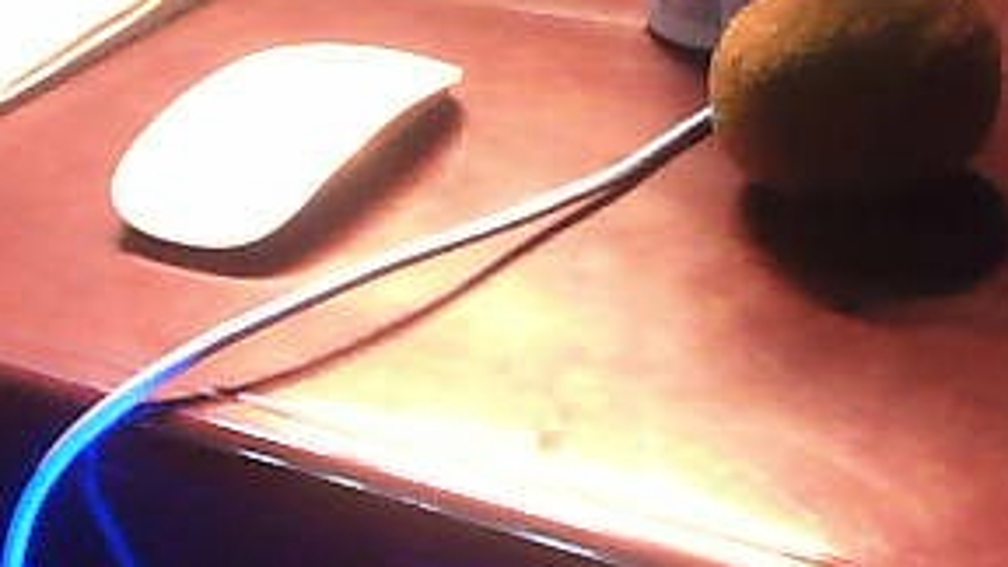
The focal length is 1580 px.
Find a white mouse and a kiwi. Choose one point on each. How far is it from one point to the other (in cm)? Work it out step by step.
White mouse: pixel (250, 145), depth ≈ 41.6 cm
Kiwi: pixel (855, 75), depth ≈ 36.5 cm
Gap in the image plane ≈ 14.9 cm
Depth gap = 41.6 − 36.5 = 5.1 cm
Straight-line distance = √(gap in the image plane² + depth gap²) = √(14.9² + 5.1²) = 15.7 cm
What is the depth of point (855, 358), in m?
0.34
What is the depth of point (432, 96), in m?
0.44
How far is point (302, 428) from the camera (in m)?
0.33
